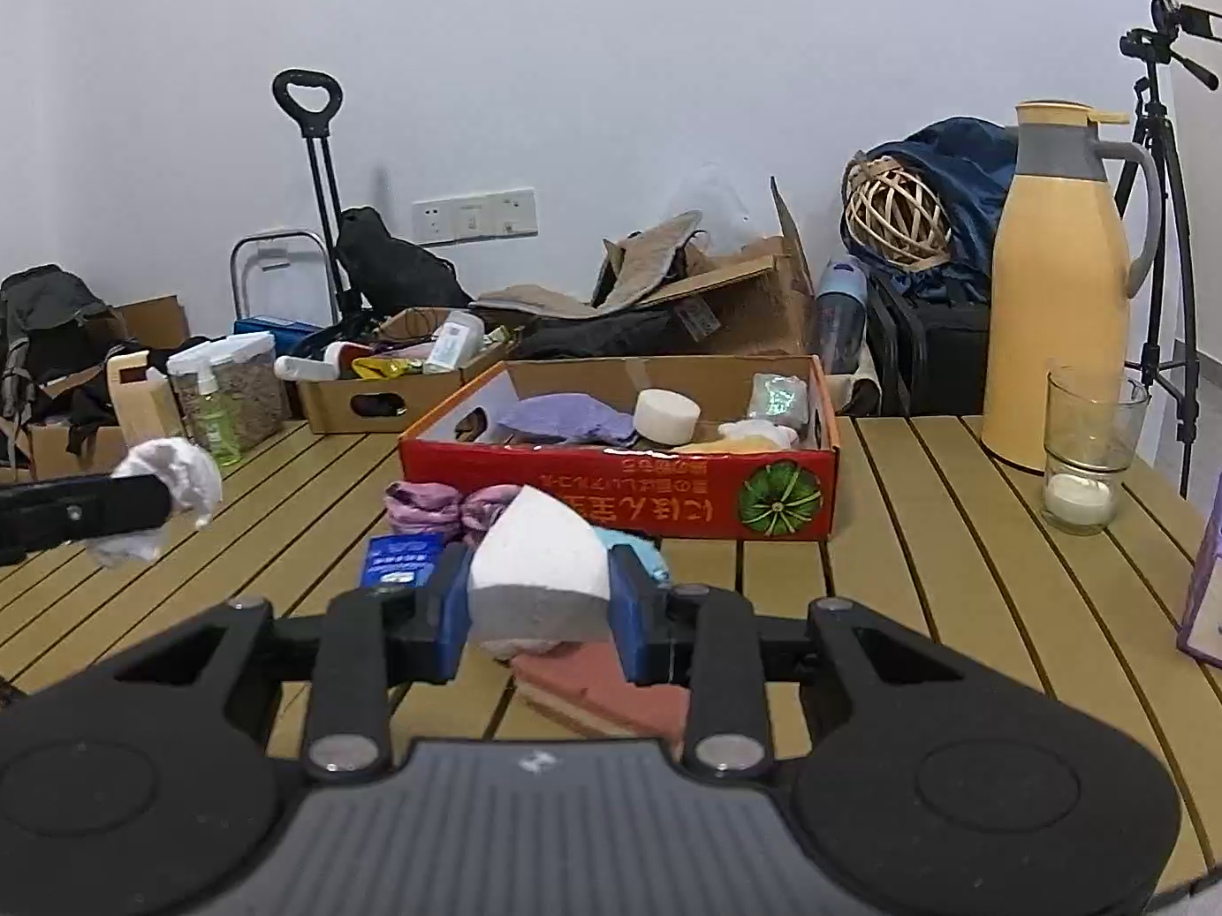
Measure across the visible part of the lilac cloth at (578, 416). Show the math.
True span ≈ 12.3 cm
Opposite edges: (504, 410), (633, 422)
Span in pixels = √((633 − 504)² + (422 − 410)²) = 130 px
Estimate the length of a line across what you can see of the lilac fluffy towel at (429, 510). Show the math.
True span ≈ 5.2 cm
Opposite edges: (385, 508), (459, 512)
Span in pixels = √((459 − 385)² + (512 − 508)²) = 74 px
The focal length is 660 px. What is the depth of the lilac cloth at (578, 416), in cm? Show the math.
Distance = focal length × true span / span in pixels = 660 × 12.3 / 130 = 62.4 cm
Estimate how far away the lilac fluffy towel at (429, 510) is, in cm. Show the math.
Distance = focal length × true span / span in pixels = 660 × 5.2 / 74 = 46.4 cm
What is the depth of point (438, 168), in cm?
122.7
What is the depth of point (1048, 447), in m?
0.371
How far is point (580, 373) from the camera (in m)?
0.670
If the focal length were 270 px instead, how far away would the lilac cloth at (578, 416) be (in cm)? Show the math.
Distance = focal length × true span / span in pixels = 270 × 12.3 / 130 = 25.5 cm
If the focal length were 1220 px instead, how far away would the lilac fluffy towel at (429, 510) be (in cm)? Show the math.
Distance = focal length × true span / span in pixels = 1220 × 5.2 / 74 = 85.7 cm
